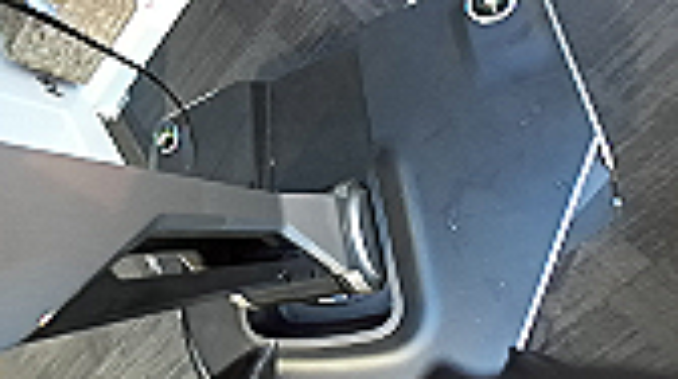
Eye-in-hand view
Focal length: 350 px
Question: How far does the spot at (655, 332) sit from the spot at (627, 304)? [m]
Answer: Approximately 0.049 m.

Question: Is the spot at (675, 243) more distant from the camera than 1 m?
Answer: no

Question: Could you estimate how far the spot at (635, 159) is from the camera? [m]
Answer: The camera is 0.553 m from the spot at (635, 159).

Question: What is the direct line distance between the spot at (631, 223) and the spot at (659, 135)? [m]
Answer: I'd say 0.144 m.

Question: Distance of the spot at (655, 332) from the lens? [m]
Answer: 0.526 m.

